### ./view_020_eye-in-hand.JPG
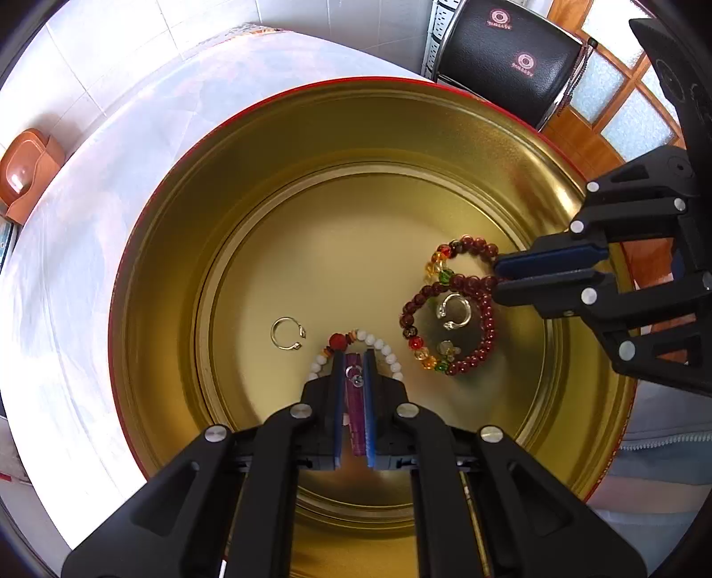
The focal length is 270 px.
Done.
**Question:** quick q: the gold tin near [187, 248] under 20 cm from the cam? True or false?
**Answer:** True.

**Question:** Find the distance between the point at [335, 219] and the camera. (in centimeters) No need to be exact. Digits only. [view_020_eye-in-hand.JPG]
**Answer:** 18

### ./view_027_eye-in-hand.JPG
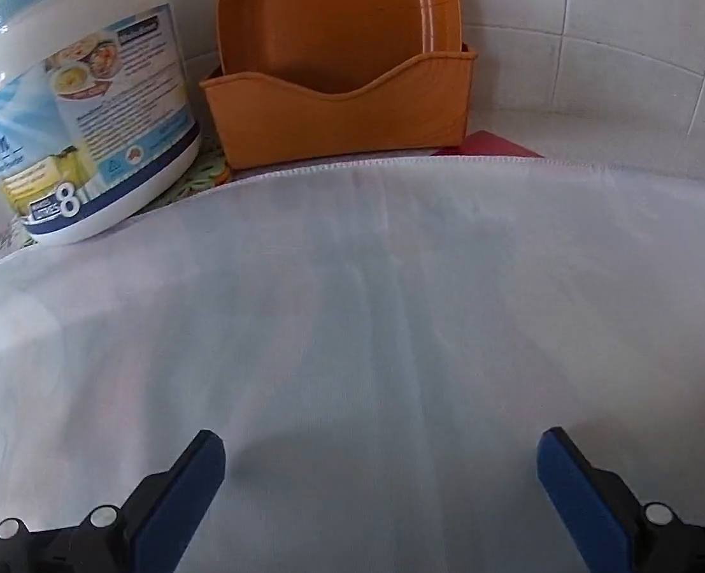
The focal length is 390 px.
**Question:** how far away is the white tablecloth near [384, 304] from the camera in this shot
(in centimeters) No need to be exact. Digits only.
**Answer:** 15

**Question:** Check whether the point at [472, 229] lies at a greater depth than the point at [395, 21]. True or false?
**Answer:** False.

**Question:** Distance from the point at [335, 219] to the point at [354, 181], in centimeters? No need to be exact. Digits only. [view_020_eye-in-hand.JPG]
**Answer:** 4

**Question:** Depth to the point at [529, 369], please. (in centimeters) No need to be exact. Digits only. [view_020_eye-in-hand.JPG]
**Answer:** 16

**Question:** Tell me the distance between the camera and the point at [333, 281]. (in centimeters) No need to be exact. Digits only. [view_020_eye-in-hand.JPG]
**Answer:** 17

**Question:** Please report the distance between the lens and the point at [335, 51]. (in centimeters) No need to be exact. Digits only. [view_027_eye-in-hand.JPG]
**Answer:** 22

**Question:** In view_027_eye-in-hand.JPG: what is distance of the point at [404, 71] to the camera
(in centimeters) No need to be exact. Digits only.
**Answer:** 19

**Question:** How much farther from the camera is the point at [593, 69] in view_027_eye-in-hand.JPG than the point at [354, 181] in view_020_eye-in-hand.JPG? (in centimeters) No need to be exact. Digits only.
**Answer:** 7

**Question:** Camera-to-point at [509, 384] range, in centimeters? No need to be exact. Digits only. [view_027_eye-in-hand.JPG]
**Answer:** 12

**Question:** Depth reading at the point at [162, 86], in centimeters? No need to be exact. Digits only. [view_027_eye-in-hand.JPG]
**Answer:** 17

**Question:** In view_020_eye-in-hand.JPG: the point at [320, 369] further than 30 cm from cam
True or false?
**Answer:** False.

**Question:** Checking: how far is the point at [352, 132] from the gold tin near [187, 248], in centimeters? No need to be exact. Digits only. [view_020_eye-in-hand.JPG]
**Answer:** 13

